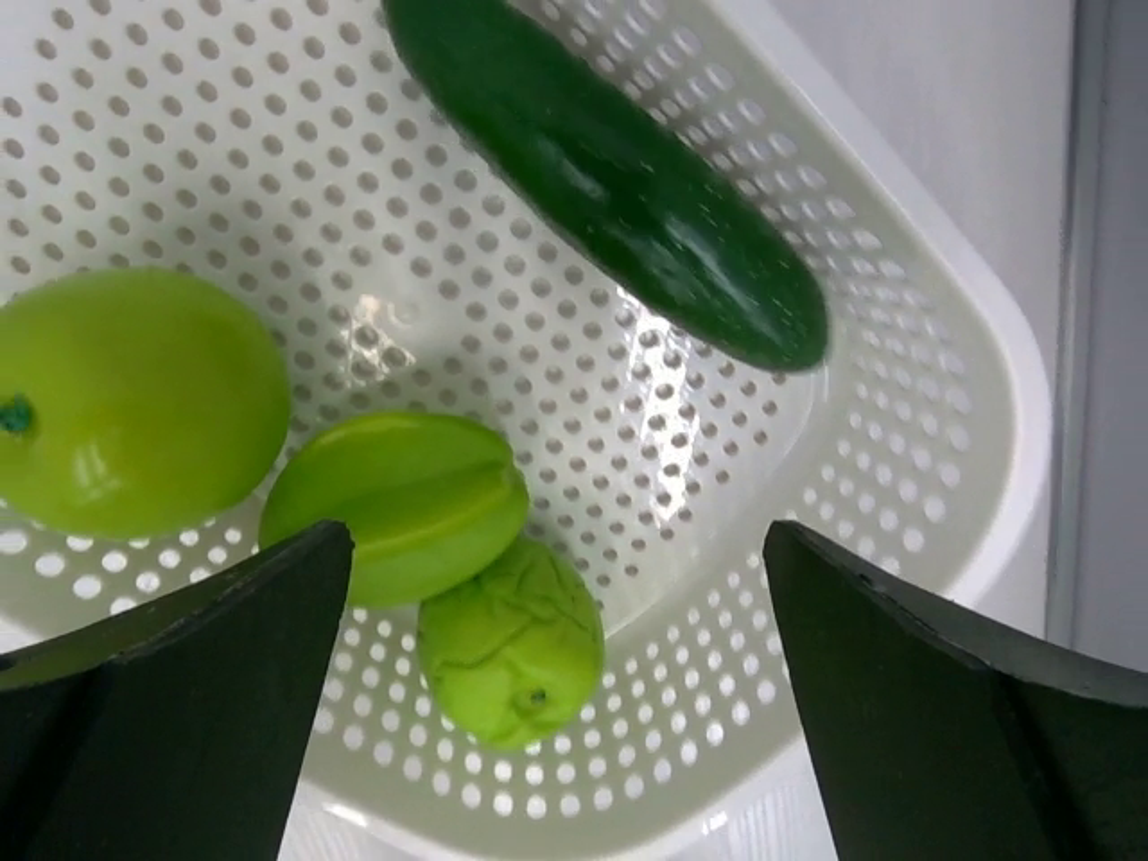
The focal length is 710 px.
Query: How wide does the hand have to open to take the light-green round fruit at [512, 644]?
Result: 2.4 in
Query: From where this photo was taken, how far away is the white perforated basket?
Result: 8.8 in
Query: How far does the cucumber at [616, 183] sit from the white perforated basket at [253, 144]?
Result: 4.8 in
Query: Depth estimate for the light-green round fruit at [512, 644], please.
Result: 8.7 in
